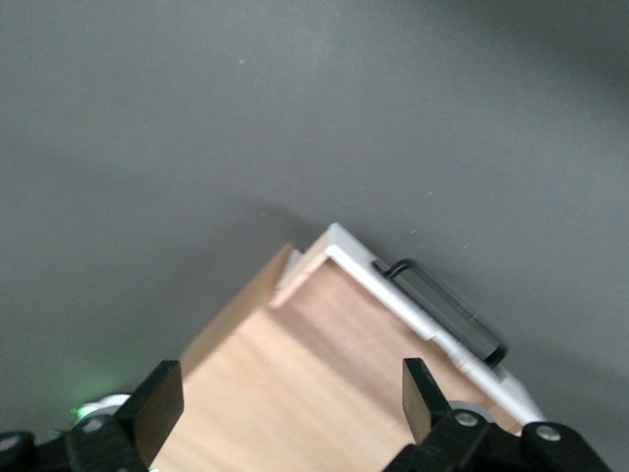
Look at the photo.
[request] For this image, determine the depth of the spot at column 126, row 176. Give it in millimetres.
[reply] 555 millimetres
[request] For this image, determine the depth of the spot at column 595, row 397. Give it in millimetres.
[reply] 620 millimetres
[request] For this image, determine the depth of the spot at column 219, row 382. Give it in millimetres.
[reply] 396 millimetres
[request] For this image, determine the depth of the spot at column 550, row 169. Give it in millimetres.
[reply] 511 millimetres
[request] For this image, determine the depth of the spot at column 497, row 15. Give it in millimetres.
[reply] 457 millimetres
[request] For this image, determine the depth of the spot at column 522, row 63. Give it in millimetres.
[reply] 472 millimetres
